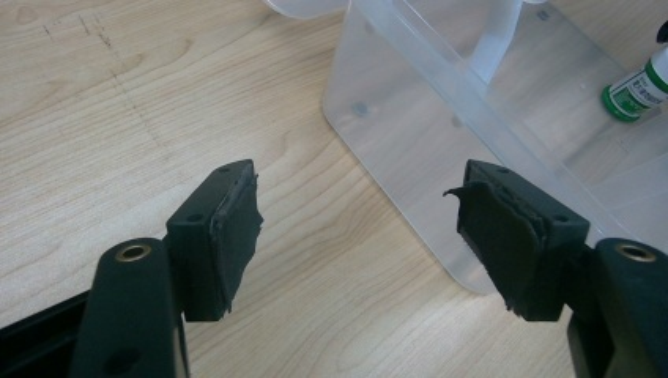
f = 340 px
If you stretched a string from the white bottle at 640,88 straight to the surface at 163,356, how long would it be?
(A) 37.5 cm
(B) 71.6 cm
A
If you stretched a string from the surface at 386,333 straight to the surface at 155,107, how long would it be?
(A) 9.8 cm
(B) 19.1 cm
B
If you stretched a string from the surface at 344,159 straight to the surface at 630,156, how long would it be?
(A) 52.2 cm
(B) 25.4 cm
B
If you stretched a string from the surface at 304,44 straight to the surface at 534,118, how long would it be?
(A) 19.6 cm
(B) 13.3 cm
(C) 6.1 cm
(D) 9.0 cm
A
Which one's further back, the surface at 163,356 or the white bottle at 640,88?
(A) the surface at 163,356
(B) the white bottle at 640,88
B
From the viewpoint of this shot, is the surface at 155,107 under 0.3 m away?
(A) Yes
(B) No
A
